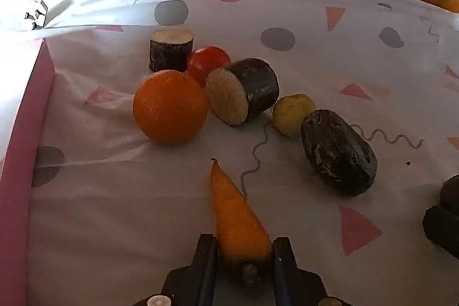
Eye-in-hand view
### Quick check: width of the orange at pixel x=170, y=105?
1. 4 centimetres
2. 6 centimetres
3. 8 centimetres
1. 4 centimetres

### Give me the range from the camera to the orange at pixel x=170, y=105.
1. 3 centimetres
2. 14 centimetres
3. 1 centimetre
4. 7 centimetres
2. 14 centimetres

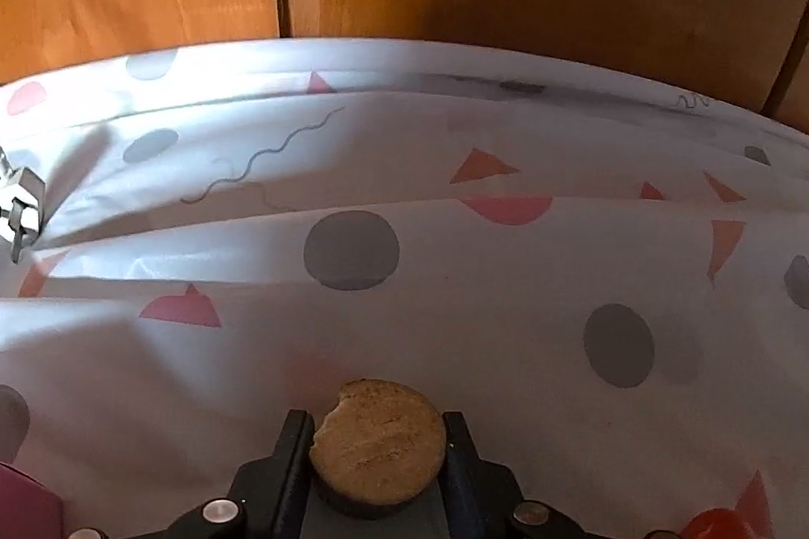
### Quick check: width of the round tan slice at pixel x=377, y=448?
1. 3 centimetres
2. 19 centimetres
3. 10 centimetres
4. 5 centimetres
1. 3 centimetres

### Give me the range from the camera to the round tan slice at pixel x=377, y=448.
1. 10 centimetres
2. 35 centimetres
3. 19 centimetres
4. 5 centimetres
1. 10 centimetres

